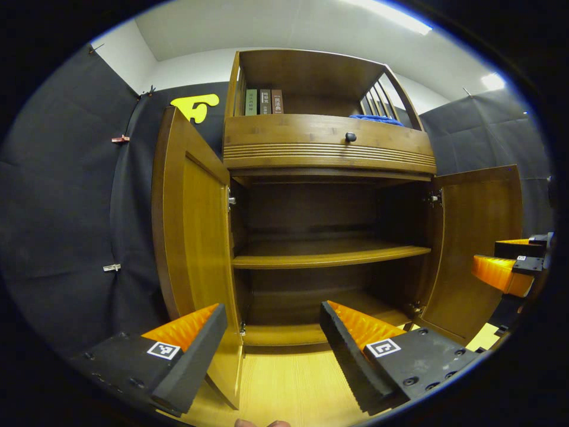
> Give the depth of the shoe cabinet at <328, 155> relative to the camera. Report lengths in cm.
39.8 centimeters.
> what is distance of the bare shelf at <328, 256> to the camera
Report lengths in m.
0.443 meters.
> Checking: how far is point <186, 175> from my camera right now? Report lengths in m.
0.163 meters.
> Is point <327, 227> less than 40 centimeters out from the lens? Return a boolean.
False
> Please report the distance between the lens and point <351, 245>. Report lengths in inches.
22.8 inches.
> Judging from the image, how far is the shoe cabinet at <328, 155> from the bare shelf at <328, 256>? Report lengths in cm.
26.9 centimeters.
